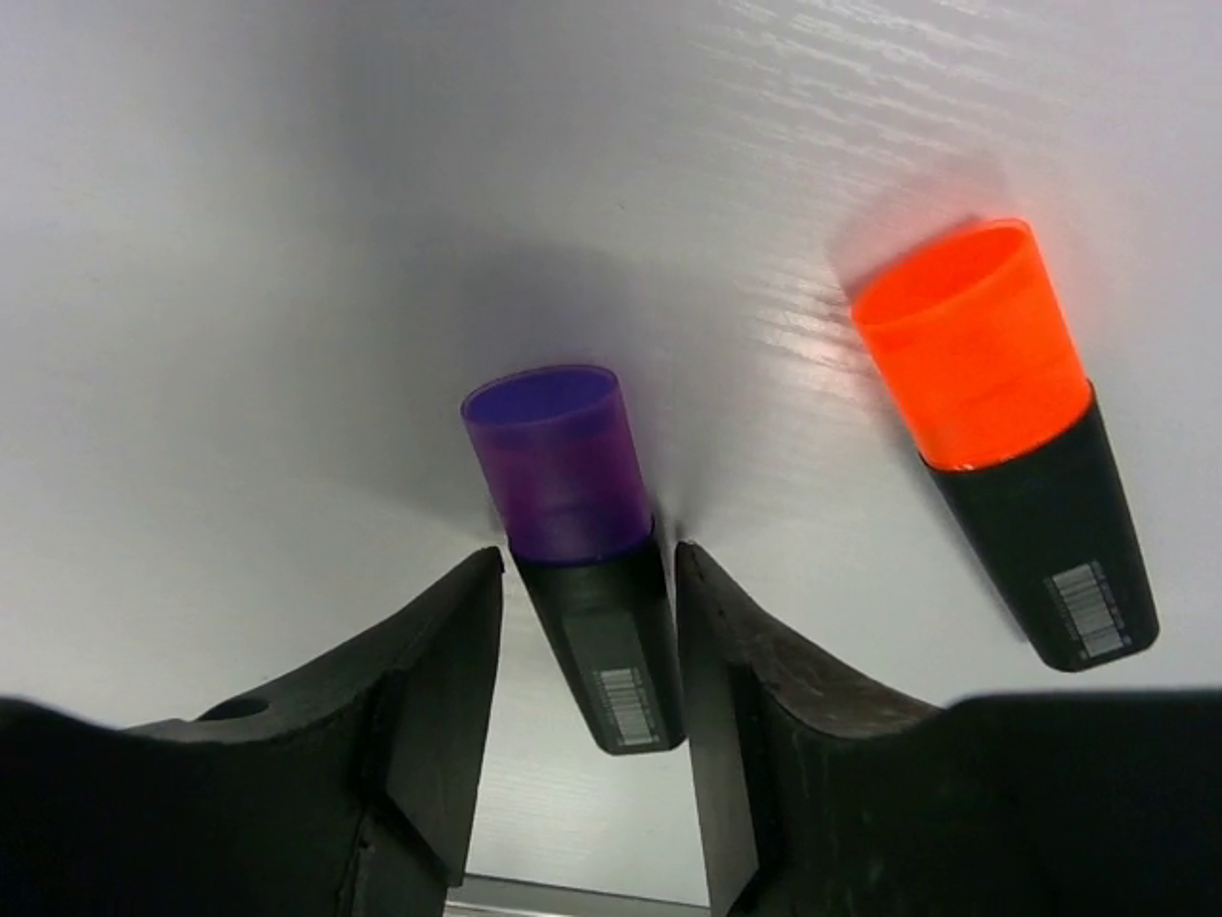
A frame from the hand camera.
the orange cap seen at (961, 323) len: 3.6 cm
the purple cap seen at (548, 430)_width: 2.5 cm
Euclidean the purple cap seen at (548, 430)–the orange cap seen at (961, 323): 6.2 cm
